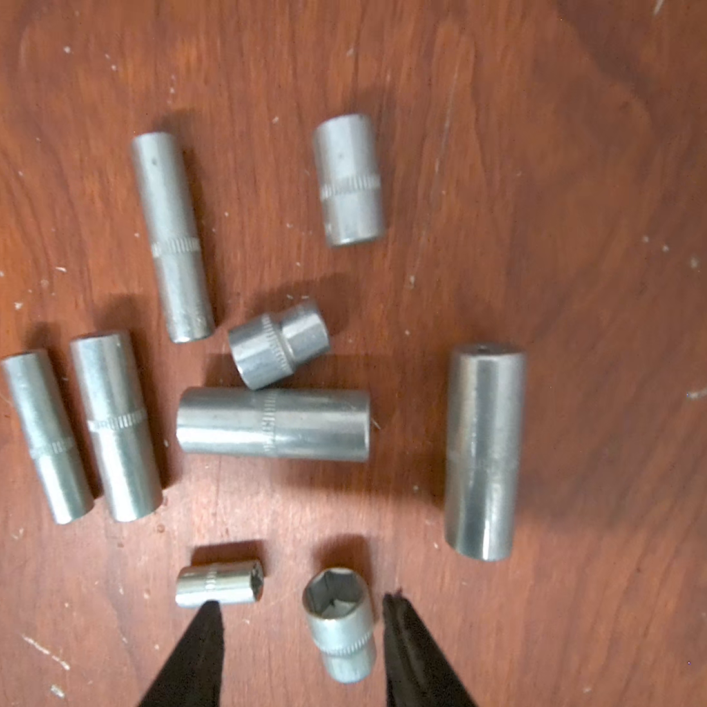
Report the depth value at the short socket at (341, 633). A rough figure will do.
0.11 m
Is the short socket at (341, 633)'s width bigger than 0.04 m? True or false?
False
